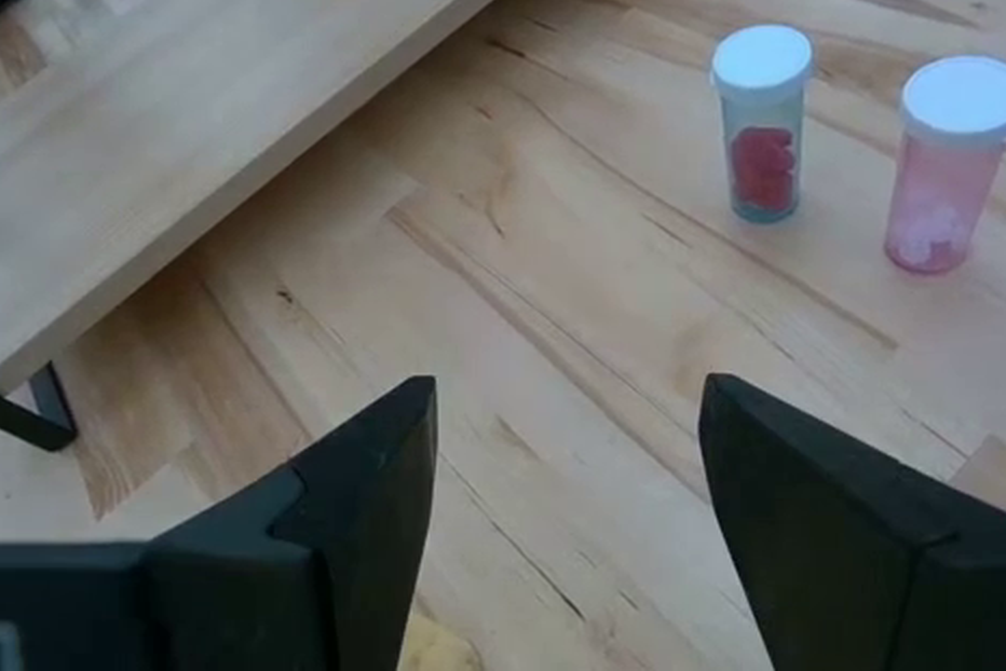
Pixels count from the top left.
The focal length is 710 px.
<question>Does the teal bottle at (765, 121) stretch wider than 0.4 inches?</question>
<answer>Yes.</answer>
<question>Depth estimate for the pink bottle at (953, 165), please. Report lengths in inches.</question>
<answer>6.9 inches.</answer>
